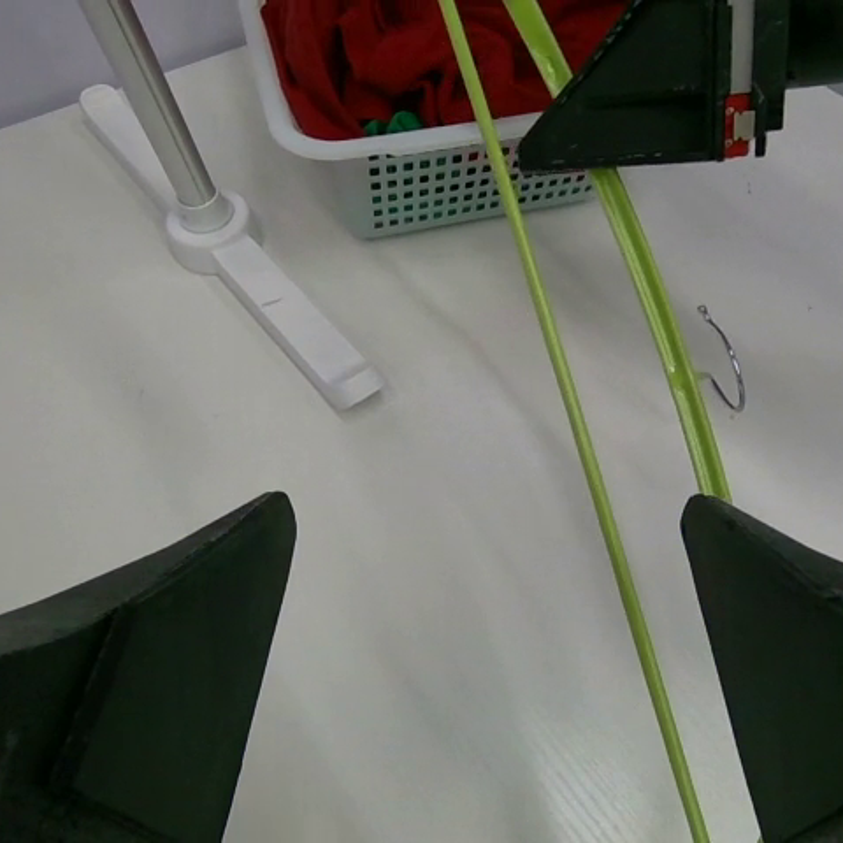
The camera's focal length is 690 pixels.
**Question:** If a spotlight crossed the photo starting at the right edge, would it light the small moulded hook at [736, 404] after or before lighting the centre?
**Answer:** Before.

**Question:** Would the small moulded hook at [736, 404] appear on the left or right if this photo were shown unmirrored?
**Answer:** Right.

